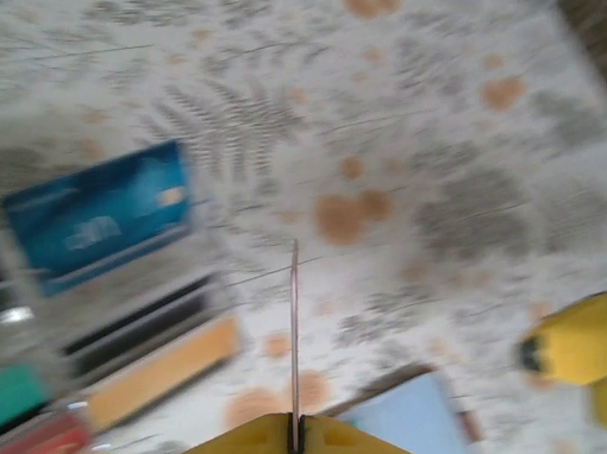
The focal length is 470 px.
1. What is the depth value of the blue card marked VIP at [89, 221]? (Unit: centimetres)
About 21.6 centimetres.
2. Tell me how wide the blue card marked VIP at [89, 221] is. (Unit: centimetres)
About 5.1 centimetres.
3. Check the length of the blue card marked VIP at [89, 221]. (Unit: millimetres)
About 83 millimetres.
